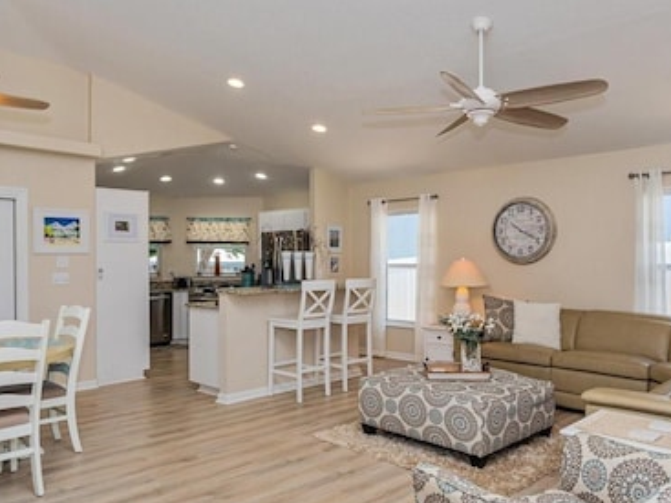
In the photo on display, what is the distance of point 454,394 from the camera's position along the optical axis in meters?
3.73

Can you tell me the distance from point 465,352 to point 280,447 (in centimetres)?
156

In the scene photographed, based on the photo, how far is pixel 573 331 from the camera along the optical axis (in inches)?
215

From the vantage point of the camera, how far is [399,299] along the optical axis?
755 centimetres

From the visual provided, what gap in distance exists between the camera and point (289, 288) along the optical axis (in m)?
5.58

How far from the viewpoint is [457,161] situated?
21.4 feet

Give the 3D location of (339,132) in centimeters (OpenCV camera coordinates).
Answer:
(3, -130, 610)

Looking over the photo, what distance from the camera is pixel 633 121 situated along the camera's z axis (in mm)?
4930

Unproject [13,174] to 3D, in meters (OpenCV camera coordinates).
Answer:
(-3.10, -0.73, 5.23)

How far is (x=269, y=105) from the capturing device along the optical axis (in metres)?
5.59

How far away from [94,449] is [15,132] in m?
3.12

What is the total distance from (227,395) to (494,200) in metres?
3.74

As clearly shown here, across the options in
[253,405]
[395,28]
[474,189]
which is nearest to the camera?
[395,28]

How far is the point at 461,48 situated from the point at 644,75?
1.38m

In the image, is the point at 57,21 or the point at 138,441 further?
the point at 57,21

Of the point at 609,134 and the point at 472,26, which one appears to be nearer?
the point at 472,26

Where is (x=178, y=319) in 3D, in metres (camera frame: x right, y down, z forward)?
(-2.61, 1.13, 8.99)

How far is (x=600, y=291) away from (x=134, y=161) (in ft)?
18.8

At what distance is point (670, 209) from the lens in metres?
5.32

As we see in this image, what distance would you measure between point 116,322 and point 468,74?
14.3ft

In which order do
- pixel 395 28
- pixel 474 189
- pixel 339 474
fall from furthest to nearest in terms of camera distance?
1. pixel 474 189
2. pixel 395 28
3. pixel 339 474

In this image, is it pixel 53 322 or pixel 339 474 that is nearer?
pixel 339 474

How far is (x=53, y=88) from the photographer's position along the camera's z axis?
548cm
